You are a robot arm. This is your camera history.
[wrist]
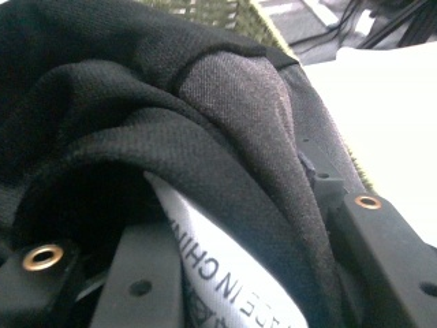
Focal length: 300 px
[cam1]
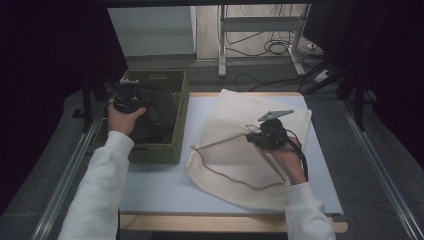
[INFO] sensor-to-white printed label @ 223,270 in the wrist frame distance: 5.7 cm
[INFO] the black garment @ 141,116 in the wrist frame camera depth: 7.0 cm
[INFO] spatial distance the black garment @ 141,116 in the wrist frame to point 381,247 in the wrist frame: 6.0 cm
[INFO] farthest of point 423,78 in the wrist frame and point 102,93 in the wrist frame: point 423,78 in the wrist frame
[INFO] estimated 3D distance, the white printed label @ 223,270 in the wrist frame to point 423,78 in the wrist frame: 45.3 cm
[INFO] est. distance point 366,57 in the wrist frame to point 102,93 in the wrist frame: 43.0 cm
